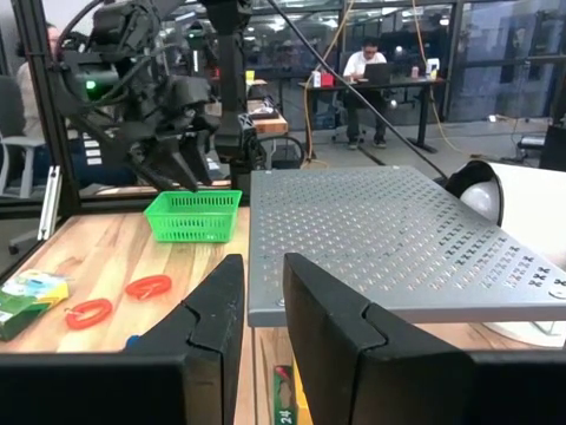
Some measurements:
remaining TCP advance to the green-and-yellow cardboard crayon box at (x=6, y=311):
27.1 cm.
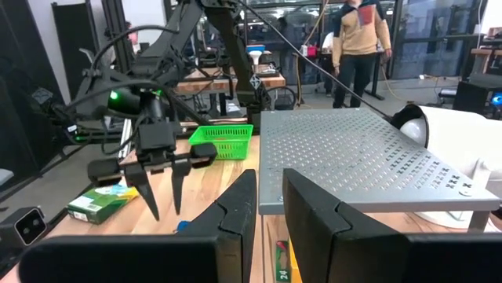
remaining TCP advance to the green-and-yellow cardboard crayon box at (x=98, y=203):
27.6 cm.
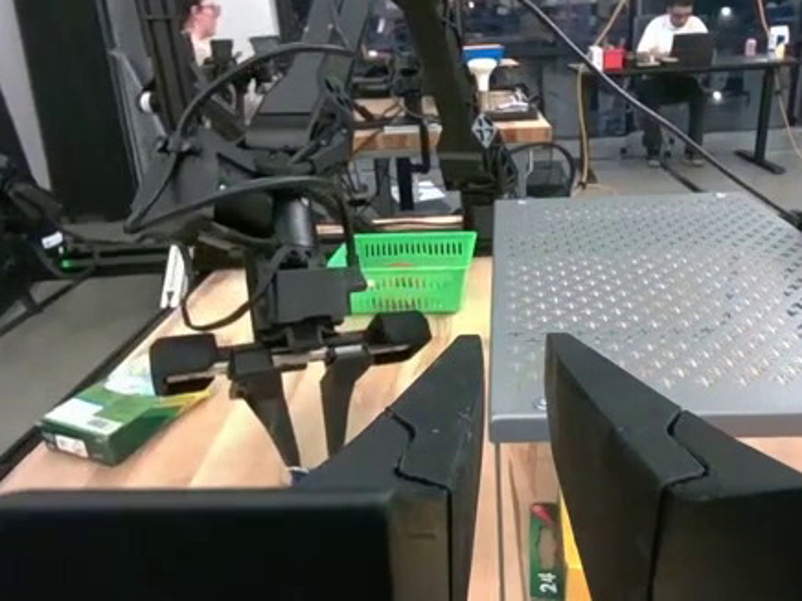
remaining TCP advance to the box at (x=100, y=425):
26.6 cm.
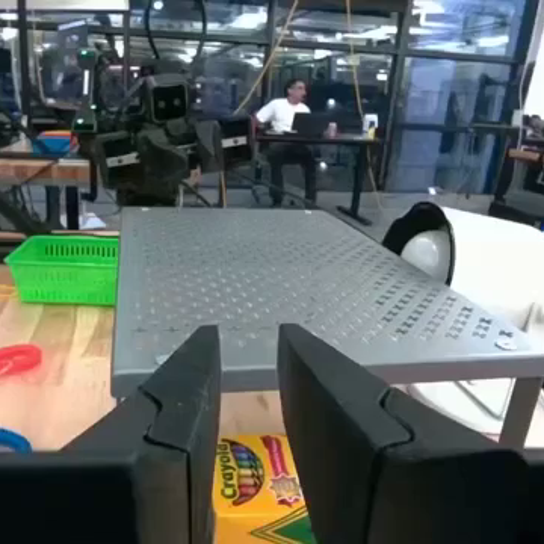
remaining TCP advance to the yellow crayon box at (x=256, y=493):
12.9 cm.
